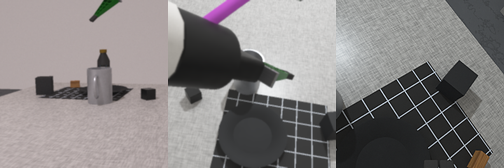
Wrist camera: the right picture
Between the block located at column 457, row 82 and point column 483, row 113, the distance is 0.121 metres.
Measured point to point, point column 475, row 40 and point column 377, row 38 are 0.258 metres apart.
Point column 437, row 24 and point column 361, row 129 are 0.318 metres apart.
